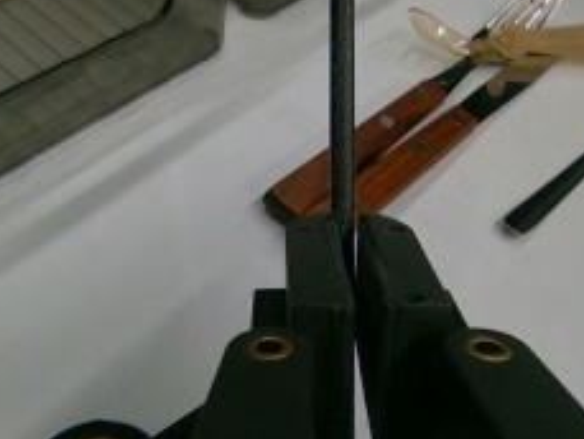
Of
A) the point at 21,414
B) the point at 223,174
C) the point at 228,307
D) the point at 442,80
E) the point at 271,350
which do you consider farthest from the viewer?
the point at 442,80

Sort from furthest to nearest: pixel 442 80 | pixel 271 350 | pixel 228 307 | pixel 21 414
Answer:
pixel 442 80 > pixel 228 307 > pixel 21 414 > pixel 271 350

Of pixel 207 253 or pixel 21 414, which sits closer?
pixel 21 414

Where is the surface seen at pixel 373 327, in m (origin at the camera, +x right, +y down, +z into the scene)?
(0.012, 0.016, 0.084)

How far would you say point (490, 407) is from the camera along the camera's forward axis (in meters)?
0.060

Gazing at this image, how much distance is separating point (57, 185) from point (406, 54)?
0.166 m

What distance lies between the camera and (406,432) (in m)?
0.079

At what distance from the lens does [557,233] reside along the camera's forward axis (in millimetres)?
214

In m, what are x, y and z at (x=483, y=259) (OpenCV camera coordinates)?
(0.070, 0.014, 0.201)

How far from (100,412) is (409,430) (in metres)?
0.103

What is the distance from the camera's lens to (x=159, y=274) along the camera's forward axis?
0.583 feet

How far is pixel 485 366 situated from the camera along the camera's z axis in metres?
0.068

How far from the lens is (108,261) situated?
0.178 meters

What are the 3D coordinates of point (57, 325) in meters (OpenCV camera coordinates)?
(-0.069, 0.031, 0.163)

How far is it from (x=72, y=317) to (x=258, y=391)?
12.0 cm

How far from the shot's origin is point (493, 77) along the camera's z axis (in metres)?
0.257

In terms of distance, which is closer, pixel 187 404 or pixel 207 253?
pixel 187 404

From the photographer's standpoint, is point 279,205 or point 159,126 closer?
point 279,205

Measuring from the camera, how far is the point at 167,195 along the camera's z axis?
0.643ft

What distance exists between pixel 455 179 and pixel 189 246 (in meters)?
0.109

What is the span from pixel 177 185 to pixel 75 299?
54 mm

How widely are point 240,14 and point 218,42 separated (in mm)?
32

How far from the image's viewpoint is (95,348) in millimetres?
161
